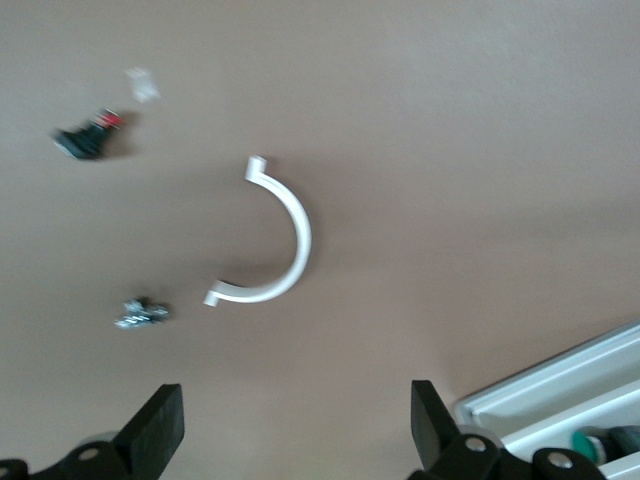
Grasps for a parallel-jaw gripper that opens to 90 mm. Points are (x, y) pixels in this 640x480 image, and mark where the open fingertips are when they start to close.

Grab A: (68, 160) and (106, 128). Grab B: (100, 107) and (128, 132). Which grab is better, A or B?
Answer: B

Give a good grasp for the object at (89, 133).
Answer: [[73, 120], [111, 150]]

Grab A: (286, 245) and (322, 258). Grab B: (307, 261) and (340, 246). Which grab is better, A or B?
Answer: A

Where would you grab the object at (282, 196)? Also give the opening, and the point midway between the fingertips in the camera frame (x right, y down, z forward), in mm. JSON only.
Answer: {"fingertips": [[286, 256], [314, 267]], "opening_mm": 37, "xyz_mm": [-28, 22, 474]}

